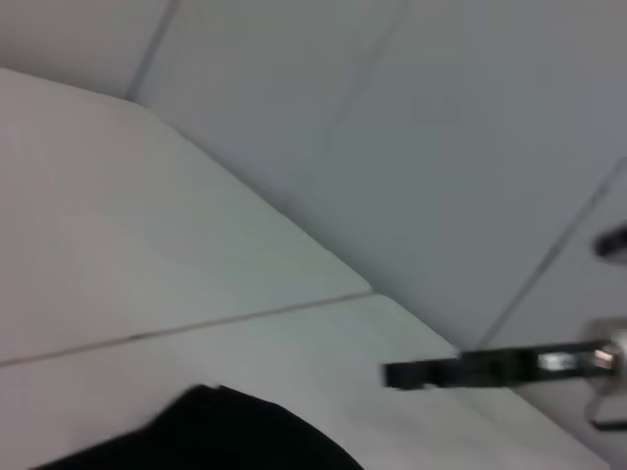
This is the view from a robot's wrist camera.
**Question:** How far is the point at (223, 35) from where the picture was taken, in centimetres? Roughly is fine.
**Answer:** Estimated at 102 centimetres.

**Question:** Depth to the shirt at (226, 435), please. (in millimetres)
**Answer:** Estimated at 403 millimetres.

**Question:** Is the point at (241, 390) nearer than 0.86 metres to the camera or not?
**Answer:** yes

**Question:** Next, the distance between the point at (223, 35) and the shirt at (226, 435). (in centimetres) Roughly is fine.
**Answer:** approx 78 centimetres

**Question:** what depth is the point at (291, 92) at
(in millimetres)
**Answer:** It's 967 millimetres away.

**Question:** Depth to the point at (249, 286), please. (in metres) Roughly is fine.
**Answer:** Somewhere near 0.66 metres.

